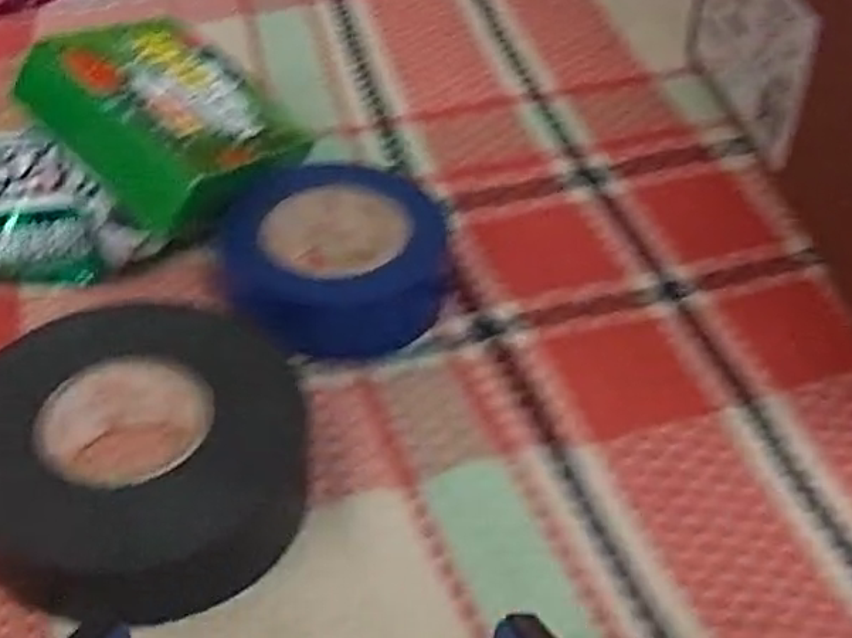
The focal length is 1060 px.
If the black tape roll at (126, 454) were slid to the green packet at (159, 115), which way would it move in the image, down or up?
Up
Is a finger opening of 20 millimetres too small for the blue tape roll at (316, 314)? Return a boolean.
True
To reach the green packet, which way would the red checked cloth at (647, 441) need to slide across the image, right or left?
Left
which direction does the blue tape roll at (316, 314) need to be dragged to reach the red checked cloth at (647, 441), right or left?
Right
